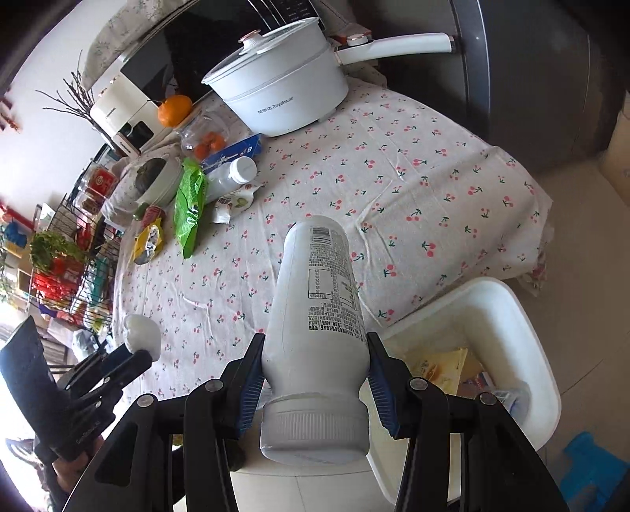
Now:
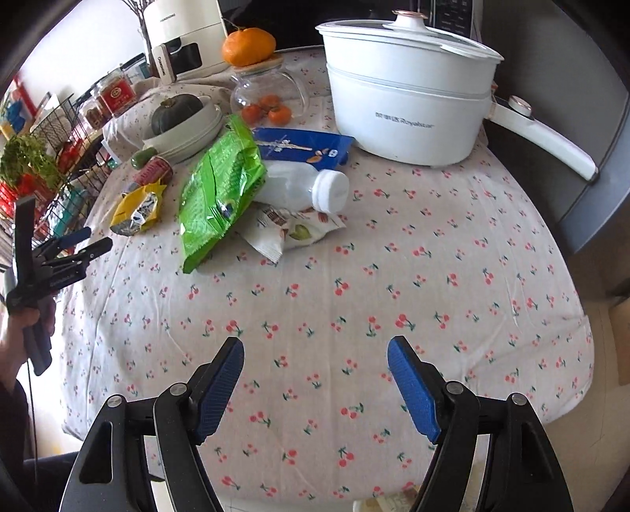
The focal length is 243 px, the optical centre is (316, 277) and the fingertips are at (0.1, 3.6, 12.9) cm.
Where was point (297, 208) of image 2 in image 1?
[232, 189]
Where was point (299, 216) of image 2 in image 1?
[235, 193]
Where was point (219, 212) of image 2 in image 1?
[191, 212]
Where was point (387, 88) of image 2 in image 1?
[256, 93]
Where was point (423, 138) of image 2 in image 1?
[295, 107]
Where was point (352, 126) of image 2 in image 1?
[255, 126]
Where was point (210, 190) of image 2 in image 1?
[185, 205]
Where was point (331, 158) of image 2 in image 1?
[249, 152]
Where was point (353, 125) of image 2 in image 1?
[255, 126]
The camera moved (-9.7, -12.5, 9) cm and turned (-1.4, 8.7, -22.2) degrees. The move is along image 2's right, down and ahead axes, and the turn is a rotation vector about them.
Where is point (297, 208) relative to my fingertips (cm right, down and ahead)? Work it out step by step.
Match in image 1: (232, 189)
Lens distortion: too large to triangulate
Depth ≈ 22.6 cm
Right of the camera ≈ -1.8 cm
Down from the camera ≈ -6.6 cm
From the fingertips = (right, down, depth) - fingertips = (-1.8, -6.6, 22.6) - (0.1, 3.6, 12.9) = (-1.9, -10.2, 9.7) cm
Would closing now pinch that exact spot? no
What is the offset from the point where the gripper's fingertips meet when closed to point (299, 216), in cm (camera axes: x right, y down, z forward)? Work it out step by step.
Match in image 1: (235, 193)
Lens distortion: too large to triangulate
Depth ≈ 23.0 cm
Right of the camera = (x - centre x) × depth / focal length = (299 - 316) × 23.0 / 243 = -1.6 cm
Down from the camera = (y - centre y) × depth / focal length = (216 - 277) × 23.0 / 243 = -5.8 cm
From the fingertips = (right, down, depth) - fingertips = (-1.6, -5.8, 23.0) - (0.1, 3.6, 12.9) = (-1.7, -9.4, 10.1) cm
Would closing now pinch that exact spot? no
